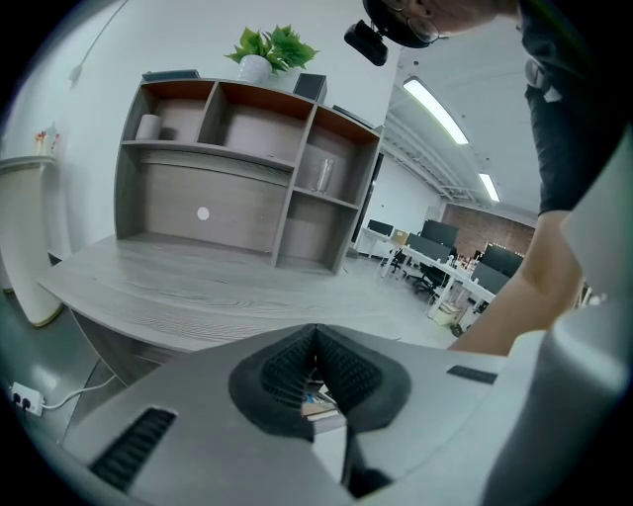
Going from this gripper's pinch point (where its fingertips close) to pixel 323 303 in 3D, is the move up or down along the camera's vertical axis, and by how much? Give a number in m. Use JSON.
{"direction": "down", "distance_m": 0.087}

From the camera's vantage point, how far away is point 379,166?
3.191 m

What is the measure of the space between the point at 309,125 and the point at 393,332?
24.71 inches

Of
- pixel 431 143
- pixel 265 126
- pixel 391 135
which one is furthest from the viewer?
pixel 391 135

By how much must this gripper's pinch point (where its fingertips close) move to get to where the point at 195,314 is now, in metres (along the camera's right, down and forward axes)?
(-0.233, 0.065, 0.115)

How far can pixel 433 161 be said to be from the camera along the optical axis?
2492mm

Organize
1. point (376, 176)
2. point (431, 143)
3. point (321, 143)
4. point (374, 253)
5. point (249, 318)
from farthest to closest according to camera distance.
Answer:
point (374, 253), point (376, 176), point (431, 143), point (321, 143), point (249, 318)

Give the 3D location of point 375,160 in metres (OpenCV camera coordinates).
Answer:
(0.213, -0.324, 0.457)

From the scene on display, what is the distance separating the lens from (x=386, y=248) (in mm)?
4062

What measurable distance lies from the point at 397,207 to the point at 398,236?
157.4 centimetres

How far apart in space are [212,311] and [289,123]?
0.634m

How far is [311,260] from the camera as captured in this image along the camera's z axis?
2.179ft

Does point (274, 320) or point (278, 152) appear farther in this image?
point (278, 152)

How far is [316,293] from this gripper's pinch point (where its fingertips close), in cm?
32.7

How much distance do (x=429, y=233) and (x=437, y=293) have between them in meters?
1.176

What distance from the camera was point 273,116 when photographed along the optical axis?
0.419 meters

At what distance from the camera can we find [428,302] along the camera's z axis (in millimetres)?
2311

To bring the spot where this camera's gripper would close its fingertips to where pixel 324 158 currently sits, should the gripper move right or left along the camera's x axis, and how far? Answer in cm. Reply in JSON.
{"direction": "right", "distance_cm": 3.2}

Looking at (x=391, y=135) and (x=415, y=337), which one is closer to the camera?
(x=415, y=337)

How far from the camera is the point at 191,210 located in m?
0.466

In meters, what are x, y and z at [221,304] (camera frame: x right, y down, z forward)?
(-0.197, 0.111, 0.274)

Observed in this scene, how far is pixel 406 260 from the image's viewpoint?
9.926 feet

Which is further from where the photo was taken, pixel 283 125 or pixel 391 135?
pixel 391 135

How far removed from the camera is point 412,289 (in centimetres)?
277.9

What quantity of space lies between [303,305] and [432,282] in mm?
3023

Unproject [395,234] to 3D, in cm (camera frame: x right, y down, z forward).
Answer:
(157.2, -34.1, 271.1)

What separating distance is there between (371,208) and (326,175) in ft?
11.378
